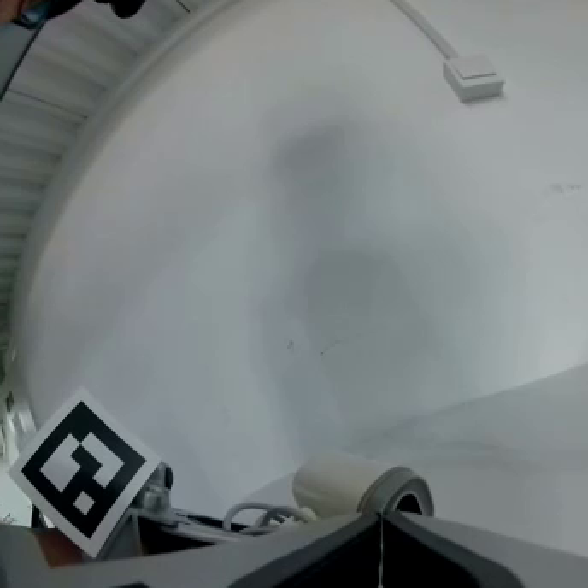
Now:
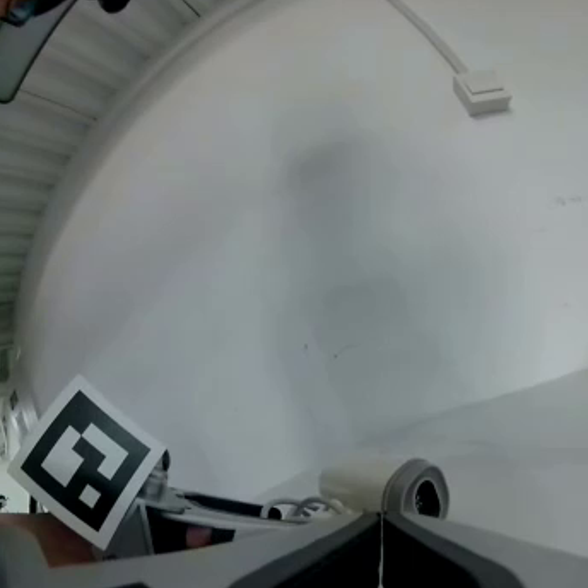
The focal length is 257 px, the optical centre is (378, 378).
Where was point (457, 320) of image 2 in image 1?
[452, 313]
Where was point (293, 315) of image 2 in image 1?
[281, 310]
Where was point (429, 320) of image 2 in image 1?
[423, 314]
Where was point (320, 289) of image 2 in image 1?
[309, 283]
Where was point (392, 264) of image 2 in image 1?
[383, 255]
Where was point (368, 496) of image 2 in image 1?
[343, 505]
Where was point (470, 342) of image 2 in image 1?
[466, 337]
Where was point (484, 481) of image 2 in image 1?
[479, 485]
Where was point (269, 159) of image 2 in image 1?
[258, 151]
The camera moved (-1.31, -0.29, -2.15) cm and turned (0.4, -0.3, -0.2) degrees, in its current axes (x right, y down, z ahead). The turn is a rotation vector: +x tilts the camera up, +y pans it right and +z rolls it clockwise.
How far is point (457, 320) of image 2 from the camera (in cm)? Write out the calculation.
In image 1: (452, 313)
Lens distortion: small
Corrected for the turn = (452, 313) rotated by (-0.4, 0.3, 0.2) degrees = (454, 315)
Parallax in y = 315 - 320 = -5 px, too small to triangulate
Estimated depth ≈ 44.7 cm
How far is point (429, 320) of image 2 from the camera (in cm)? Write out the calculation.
In image 1: (423, 314)
Lens distortion: small
Corrected for the turn = (423, 314) rotated by (-0.4, 0.3, 0.2) degrees = (425, 316)
Parallax in x = 425 - 429 = -4 px, too small to triangulate
Estimated depth ≈ 45.6 cm
